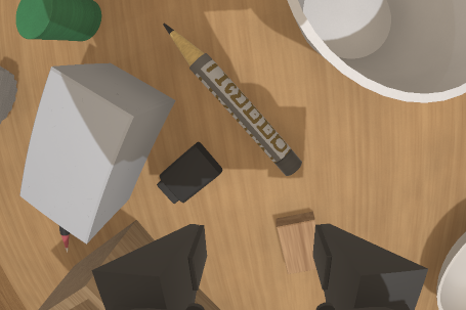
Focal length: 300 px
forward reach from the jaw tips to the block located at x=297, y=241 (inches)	2.2
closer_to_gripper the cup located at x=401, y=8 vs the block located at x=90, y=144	block
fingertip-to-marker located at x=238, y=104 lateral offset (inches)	left 0.5
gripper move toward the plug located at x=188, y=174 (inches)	left 1.7, up 0.5 and forward 2.3
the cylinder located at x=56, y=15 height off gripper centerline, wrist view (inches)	up 4.5
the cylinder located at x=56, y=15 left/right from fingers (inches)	left 4.2
